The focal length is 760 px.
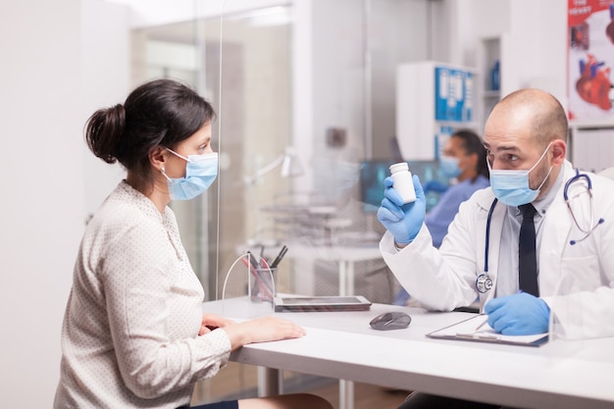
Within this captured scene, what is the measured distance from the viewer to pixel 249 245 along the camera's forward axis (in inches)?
156

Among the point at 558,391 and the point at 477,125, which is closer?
the point at 558,391

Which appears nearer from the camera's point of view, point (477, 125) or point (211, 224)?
point (211, 224)

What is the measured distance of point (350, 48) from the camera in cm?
549

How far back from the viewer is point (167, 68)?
381cm

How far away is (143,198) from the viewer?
1622mm

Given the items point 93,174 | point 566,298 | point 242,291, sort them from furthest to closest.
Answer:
point 93,174
point 242,291
point 566,298

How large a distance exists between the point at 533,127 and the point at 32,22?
5.72 feet

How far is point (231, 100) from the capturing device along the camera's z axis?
425cm

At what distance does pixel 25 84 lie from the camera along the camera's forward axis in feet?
8.54

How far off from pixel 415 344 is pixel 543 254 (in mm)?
412

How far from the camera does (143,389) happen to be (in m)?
1.47

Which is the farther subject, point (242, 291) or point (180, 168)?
point (242, 291)

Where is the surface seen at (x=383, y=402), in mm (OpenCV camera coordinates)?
(267, 695, 2660)

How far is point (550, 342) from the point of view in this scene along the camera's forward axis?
4.73ft

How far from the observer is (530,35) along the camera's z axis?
2.52 meters

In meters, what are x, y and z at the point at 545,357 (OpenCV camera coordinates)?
(0.44, 0.28, 1.41)

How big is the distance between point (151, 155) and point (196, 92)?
0.59 feet

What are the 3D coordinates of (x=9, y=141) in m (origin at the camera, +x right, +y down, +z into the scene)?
(-1.01, -0.21, 2.56)

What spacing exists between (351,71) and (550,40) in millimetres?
3419

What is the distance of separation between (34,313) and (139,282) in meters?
1.37

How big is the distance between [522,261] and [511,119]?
13.6 inches

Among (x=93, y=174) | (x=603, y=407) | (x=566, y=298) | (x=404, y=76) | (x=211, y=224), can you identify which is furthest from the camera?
(x=404, y=76)
